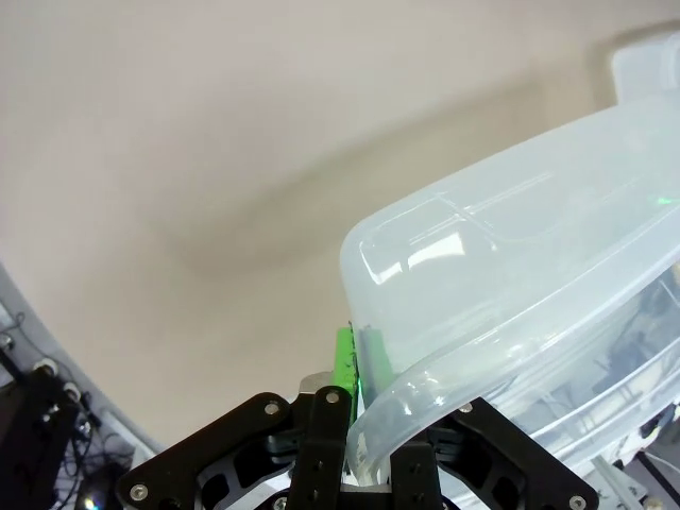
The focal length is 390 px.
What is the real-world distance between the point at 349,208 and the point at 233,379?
213 millimetres

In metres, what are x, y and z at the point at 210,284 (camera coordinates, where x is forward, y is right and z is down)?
(0.332, -0.116, 0.021)

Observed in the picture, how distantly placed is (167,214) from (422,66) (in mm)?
249

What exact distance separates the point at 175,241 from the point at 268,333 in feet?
0.410

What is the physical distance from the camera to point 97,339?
0.328 metres

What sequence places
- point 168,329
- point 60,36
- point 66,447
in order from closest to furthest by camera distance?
point 60,36 < point 168,329 < point 66,447

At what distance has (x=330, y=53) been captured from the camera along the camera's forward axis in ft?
0.903

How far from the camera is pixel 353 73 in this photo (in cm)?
28.6

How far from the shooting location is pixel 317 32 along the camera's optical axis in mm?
266

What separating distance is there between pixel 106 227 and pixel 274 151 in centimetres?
16.1

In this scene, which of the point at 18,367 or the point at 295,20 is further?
the point at 18,367

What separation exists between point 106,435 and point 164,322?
158.1cm

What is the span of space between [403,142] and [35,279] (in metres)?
0.371

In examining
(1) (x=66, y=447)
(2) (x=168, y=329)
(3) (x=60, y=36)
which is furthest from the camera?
(1) (x=66, y=447)

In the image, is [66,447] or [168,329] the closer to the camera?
[168,329]

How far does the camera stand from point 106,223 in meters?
0.289

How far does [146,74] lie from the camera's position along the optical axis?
0.251 m

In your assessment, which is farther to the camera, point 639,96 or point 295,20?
point 639,96

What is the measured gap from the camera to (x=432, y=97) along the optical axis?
306 mm

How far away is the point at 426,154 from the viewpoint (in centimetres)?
32.6

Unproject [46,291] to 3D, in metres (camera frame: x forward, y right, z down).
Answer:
(0.297, -0.286, 0.030)

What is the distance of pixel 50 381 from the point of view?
1.199 meters

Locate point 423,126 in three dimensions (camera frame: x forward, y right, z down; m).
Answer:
(0.315, 0.072, -0.116)
